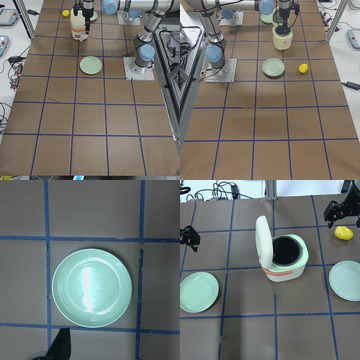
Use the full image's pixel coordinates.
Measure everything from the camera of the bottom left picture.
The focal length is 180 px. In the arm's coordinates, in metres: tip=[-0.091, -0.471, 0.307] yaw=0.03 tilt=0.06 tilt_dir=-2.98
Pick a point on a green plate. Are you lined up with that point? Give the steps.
Green plate: at (92, 287)
Where the gripper would land: (122, 274)
Offset right in the picture ≈ -0.080 m
Offset up in the picture ≈ -0.036 m
Picture right, in the arm's axes = (cos(yaw), sin(yaw)) = (cos(0.03), sin(0.03)) = (1.000, 0.030)
Picture up, in the arm's axes = (-sin(yaw), cos(yaw)) = (-0.030, 1.000)
Move = offset right × picture right + offset up × picture up = -0.080 × (1.000, 0.030) + (-0.036) × (-0.030, 1.000) = (-0.079, -0.038) m
Goal = tip + move = (-0.091, -0.471) + (-0.079, -0.038) = (-0.170, -0.509) m
Length of the move = √((-0.079)² + (-0.038)²) = 0.088 m
Lined up (within 0.02 m)? 0.088 ≥ 0.02, so no
